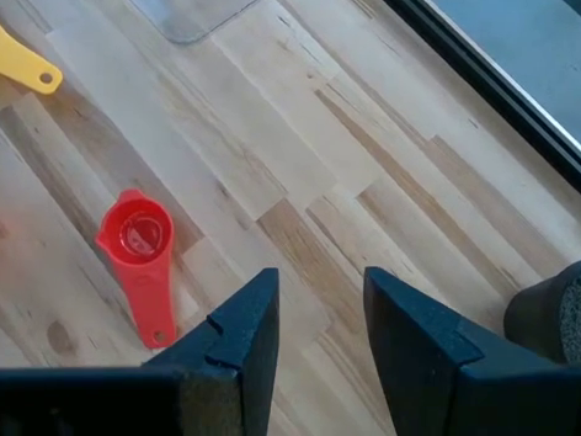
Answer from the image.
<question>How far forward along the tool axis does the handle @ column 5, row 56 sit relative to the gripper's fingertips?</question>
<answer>Something like 30.0 cm.</answer>
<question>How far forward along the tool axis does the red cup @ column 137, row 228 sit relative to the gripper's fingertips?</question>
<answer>Something like 24.2 cm.</answer>
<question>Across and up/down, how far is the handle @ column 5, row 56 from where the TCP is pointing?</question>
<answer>Correction is 27.6 cm left and 6.7 cm up.</answer>
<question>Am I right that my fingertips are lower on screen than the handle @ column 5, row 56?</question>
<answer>Yes.</answer>
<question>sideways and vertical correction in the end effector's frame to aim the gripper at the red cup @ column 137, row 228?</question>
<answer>Move 15.1 cm left and 8.2 cm down.</answer>
